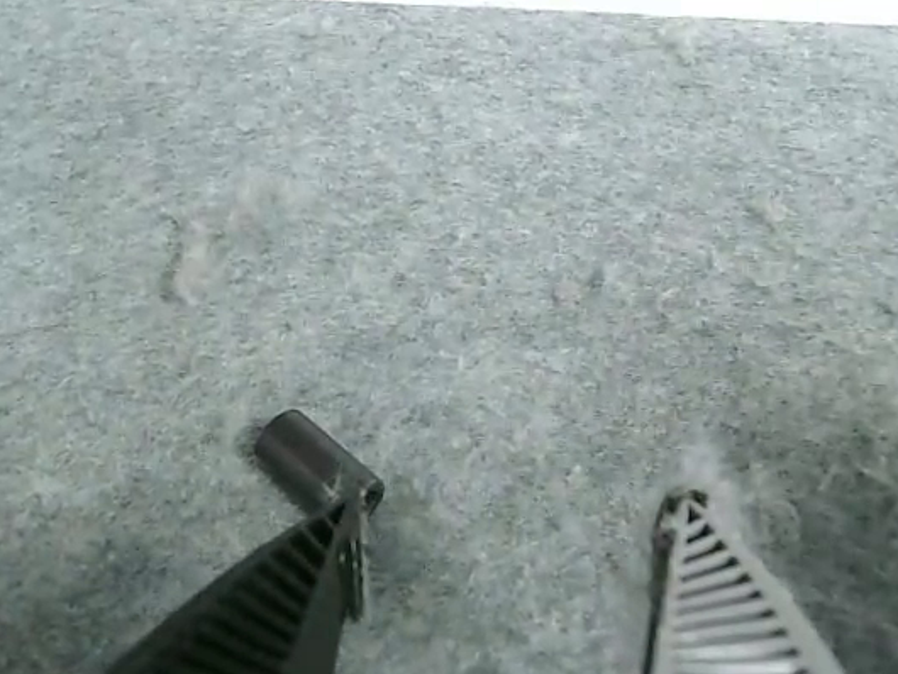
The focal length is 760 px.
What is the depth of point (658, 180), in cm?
30.4
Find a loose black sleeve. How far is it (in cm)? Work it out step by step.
Location: (312, 461)
Endpoints: (291, 497), (338, 444)
Apparent size = √((338 - 291)² + (497 - 444)²) = 71 px
Real size ≈ 1.9 cm
Distance = focal length × real size / apparent size = 760 × 1.9 / 71 = 20.3 cm
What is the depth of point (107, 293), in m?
0.258
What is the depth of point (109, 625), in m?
0.187
